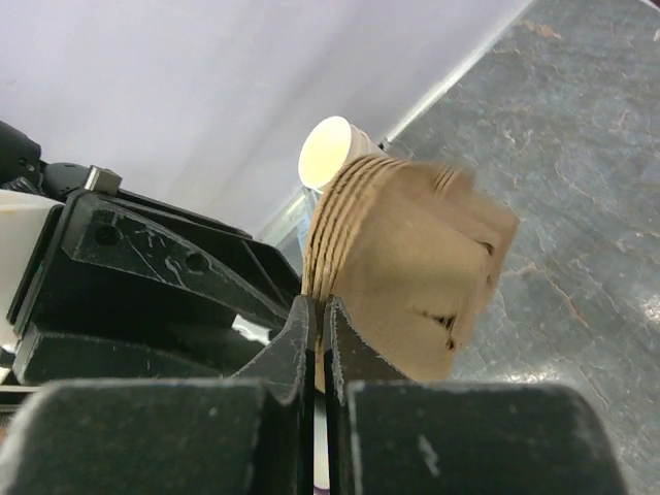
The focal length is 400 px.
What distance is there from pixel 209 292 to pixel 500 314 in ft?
1.13

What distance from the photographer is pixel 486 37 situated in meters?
0.52

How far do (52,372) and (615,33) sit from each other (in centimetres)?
53.1

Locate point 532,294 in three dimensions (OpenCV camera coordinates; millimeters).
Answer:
(201, 45, 394)

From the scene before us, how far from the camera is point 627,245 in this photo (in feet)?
1.13

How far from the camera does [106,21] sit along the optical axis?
1.505ft

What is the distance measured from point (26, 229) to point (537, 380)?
39.9 cm

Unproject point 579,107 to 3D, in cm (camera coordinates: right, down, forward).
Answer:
(25.6, -14.3, 40.7)

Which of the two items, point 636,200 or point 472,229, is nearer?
point 472,229

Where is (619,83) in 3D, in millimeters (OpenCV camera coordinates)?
(281, -160, 385)

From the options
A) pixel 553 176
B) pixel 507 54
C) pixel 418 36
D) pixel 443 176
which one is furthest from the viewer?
pixel 418 36

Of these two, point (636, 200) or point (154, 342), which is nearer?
point (154, 342)

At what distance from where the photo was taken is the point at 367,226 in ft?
0.45

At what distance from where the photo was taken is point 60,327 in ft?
0.48

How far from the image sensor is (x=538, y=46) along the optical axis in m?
0.46

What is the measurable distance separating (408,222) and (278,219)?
2.105 ft

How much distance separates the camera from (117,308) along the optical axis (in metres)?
0.16

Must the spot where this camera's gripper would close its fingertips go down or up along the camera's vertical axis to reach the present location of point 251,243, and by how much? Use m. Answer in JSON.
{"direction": "up", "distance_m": 0.023}

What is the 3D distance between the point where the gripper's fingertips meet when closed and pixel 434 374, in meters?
0.06

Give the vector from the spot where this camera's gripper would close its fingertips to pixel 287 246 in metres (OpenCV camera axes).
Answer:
(-0.072, -0.023, 0.580)

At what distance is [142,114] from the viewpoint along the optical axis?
55.9 cm

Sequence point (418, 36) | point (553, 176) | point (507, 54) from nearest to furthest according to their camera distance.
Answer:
point (553, 176), point (507, 54), point (418, 36)

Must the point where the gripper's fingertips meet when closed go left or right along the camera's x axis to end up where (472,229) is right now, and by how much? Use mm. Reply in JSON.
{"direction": "right", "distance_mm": 60}

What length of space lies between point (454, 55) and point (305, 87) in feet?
0.70

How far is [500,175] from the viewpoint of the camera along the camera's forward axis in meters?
0.45

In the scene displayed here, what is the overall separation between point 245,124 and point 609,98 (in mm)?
457

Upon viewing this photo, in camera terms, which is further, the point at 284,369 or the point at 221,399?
the point at 284,369
